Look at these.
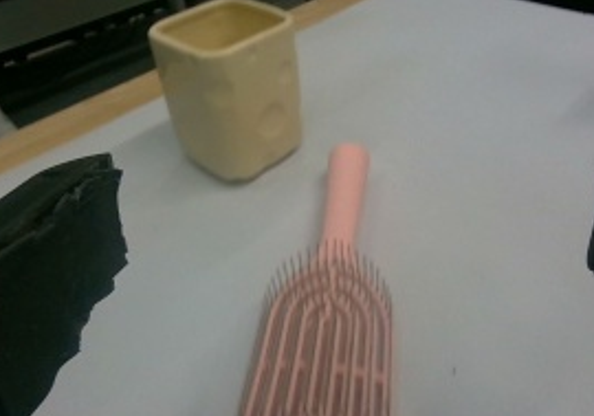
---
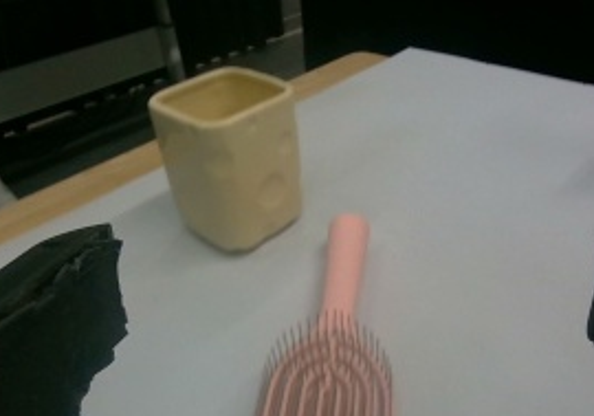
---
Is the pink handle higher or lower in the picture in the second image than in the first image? lower
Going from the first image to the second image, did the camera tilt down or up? up
